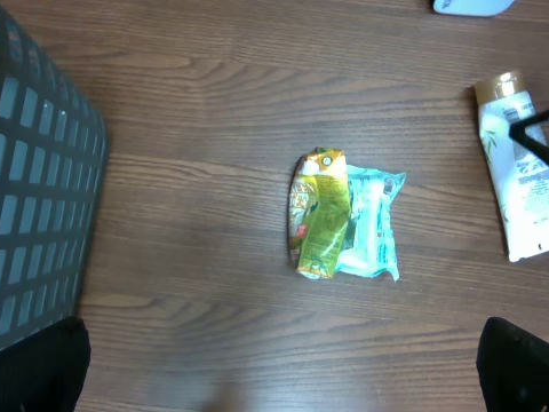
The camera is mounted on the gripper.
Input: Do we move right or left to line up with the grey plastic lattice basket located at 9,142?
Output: left
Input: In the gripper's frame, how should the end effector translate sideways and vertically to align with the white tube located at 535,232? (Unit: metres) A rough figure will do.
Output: 0.30 metres to the right, 0.14 metres down
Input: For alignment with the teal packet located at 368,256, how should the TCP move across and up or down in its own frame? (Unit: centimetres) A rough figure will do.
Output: 10 centimetres to the right, 15 centimetres down
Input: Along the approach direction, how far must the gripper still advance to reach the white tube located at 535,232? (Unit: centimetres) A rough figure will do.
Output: 29 centimetres
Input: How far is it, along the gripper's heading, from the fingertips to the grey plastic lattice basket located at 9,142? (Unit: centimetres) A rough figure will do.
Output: 15 centimetres
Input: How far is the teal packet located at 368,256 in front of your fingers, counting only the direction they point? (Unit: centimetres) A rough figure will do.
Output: 27 centimetres
